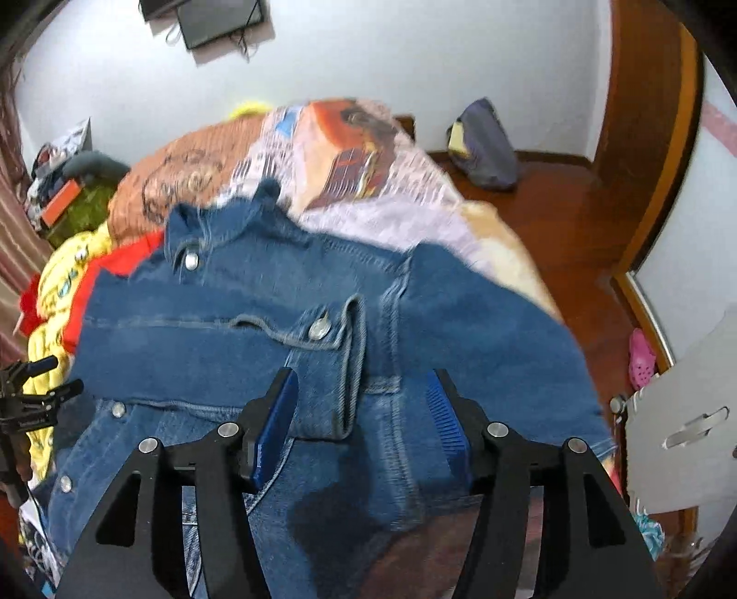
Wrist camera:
Input: need distance the grey bag @ <483, 147> to the buttoned cuff @ <336, 345>
Reply in plain English.
Output: That's roughly 53.1 inches.
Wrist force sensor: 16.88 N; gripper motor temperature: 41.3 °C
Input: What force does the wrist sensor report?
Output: 16.88 N
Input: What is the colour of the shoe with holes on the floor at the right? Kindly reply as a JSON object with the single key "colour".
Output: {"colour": "pink"}
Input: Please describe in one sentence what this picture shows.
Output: A denim garment with metal buttons lies spread over a bed covered in printed fabric, with black gripper jaws in the foreground and a bag on the floor behind the bed.
Input: Determine the distance from the brown printed bedspread @ <193, 179> to pixel <367, 497>. Reply in plain English.
Output: About 27.1 inches.
